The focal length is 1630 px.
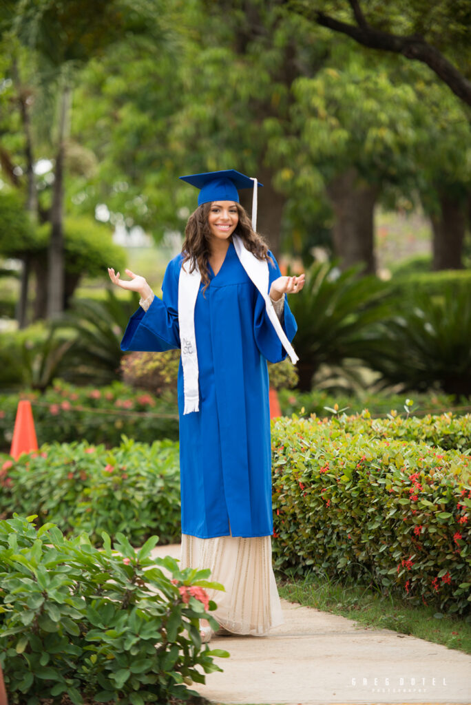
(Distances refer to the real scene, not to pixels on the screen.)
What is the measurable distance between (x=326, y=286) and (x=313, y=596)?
34.8ft

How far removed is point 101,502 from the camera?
11.2 m

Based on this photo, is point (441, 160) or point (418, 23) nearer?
point (418, 23)

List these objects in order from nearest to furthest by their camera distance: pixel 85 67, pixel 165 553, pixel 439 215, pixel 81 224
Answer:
pixel 165 553
pixel 85 67
pixel 81 224
pixel 439 215

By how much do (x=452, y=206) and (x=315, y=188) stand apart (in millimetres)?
18103

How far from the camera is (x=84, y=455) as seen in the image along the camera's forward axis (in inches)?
477

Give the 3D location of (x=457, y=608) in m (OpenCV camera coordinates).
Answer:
(1.06, 1.22, 7.77)

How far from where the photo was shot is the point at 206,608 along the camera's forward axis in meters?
6.74

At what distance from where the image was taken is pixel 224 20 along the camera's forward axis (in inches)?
983

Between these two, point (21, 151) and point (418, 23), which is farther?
point (21, 151)

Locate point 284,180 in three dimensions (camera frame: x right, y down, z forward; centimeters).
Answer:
(76, -268, 2544)

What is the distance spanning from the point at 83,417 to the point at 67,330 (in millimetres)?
11440

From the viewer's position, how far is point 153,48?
2723 centimetres

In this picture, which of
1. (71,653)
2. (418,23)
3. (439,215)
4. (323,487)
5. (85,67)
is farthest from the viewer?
(439,215)

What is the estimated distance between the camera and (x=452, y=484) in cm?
743

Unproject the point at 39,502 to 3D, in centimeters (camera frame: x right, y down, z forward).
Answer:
(-145, 111, 1202)

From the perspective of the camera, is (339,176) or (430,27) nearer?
(430,27)

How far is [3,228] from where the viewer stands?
103 feet

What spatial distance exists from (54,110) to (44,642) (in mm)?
20149

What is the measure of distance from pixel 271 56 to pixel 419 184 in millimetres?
12832

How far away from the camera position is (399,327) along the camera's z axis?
63.3ft

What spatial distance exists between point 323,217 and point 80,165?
14945 millimetres

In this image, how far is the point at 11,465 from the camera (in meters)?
12.8
